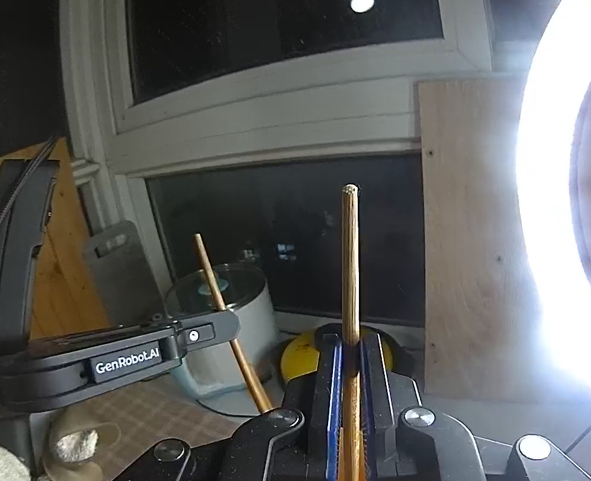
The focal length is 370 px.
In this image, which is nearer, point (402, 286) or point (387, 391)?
point (387, 391)

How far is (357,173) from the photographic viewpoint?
545 millimetres

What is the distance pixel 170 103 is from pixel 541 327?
658 mm

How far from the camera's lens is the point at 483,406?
421mm

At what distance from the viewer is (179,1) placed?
1.783 feet

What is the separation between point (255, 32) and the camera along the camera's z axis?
19.67 inches

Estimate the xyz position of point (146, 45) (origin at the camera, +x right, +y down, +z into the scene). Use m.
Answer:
(-0.302, -0.372, 0.613)

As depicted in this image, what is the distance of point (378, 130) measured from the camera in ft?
1.444

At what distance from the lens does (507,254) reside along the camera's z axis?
374 millimetres

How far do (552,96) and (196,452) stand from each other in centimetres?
19.9

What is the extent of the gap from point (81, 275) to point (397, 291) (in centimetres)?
60.5

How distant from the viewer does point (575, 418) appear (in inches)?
13.45

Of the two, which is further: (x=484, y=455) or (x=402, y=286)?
(x=402, y=286)

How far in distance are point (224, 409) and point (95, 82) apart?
2.219 feet

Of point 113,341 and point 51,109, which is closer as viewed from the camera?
point 113,341

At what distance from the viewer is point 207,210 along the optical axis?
2.366 ft

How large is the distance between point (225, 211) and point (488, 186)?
477 mm

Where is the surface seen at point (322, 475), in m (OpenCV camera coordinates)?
(0.004, 0.048, 0.065)

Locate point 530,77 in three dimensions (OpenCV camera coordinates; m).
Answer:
(0.116, -0.085, 0.148)

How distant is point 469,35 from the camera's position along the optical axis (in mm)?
351

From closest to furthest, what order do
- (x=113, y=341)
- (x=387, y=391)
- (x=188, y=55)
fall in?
(x=387, y=391) → (x=113, y=341) → (x=188, y=55)

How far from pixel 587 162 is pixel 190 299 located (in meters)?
0.533

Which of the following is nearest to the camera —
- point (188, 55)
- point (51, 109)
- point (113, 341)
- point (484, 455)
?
point (484, 455)
